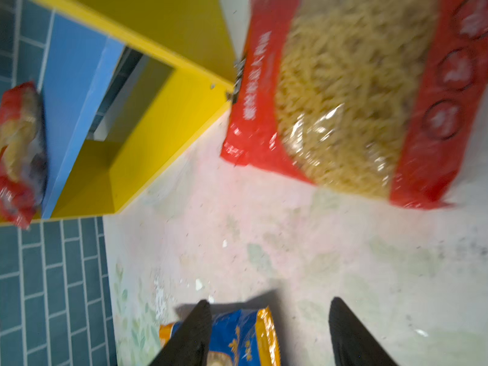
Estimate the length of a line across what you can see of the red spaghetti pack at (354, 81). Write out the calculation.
Real span ≈ 18.5 cm
Edges: (244, 58), (477, 107)
Span in pixels = √((477 − 244)² + (107 − 58)²) = 238 px
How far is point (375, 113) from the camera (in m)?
0.14
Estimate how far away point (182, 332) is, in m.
0.07
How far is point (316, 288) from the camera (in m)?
0.21
